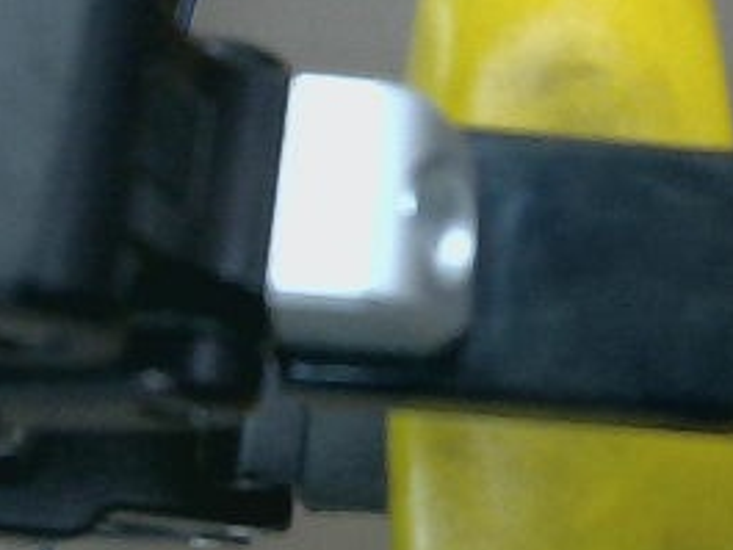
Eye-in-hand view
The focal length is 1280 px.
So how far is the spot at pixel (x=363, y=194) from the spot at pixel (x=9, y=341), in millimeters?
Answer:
About 25 millimeters
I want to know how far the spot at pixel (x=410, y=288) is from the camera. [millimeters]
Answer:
About 92 millimeters
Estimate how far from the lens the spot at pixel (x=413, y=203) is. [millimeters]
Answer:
About 90 millimeters
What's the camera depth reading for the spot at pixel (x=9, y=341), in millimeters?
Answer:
About 82 millimeters
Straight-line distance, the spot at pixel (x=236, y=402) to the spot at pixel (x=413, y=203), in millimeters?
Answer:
About 19 millimeters
